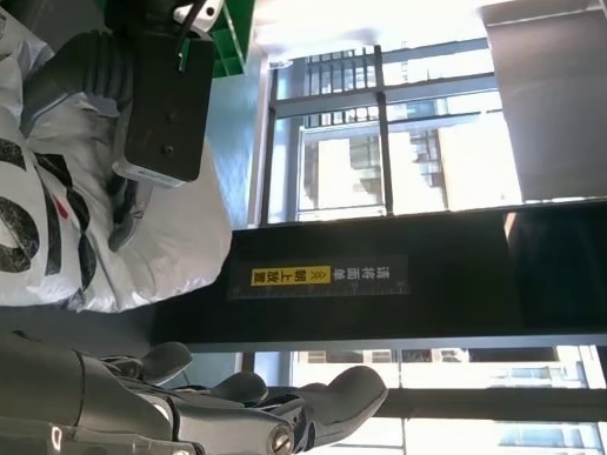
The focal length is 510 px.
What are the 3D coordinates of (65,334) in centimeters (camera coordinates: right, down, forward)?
(-19.9, 8.9, 40.0)

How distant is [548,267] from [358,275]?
187 millimetres

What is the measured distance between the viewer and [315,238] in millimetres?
588

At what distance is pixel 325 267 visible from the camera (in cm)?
56.8

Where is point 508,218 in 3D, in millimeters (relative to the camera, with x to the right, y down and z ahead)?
(215, -9, 565)

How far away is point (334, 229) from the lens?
0.588 metres

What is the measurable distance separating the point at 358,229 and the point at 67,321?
32.5 centimetres

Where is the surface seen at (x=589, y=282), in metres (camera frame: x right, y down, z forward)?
(0.275, 0.054, 0.519)

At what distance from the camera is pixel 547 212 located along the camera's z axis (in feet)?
1.845

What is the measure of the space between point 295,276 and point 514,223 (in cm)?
23.7

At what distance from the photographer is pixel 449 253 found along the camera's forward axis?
55.2cm

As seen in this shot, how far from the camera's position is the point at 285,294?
559mm

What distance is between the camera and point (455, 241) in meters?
0.559

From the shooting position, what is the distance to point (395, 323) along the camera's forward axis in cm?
52.2

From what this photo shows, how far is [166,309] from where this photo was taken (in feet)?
1.884
